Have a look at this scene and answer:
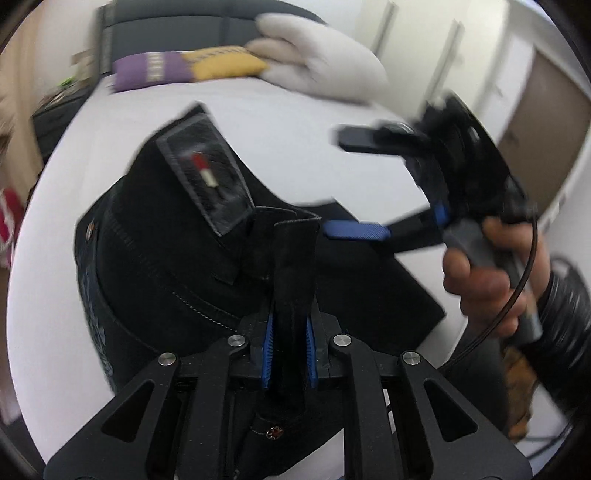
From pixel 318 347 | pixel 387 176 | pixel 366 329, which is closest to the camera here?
pixel 318 347

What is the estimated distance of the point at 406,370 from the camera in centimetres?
6.0

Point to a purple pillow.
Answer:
(147, 72)

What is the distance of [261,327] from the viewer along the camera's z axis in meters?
0.089

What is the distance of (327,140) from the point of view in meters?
0.636

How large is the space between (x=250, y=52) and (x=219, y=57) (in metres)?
0.256

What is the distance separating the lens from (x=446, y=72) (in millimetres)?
1369

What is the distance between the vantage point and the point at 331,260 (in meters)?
0.298

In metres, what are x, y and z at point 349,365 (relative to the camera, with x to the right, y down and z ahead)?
(0.020, 0.043, 0.067)

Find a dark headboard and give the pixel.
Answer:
(166, 26)

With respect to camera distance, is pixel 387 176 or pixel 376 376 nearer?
pixel 376 376

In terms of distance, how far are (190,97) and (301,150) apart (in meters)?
0.550

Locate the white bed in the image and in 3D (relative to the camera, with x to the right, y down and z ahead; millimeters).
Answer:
(288, 110), at (-10, -476, 757)

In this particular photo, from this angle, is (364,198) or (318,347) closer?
(318,347)

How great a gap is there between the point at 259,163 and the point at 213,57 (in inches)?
37.89

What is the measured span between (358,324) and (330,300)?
0.152 ft

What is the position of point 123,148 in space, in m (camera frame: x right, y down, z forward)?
(-0.393, -0.211, 0.399)

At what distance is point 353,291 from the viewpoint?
281 millimetres

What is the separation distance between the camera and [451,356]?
0.245 m

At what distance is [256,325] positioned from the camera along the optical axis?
0.091 meters

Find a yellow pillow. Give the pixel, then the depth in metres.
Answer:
(225, 62), 0.872 metres
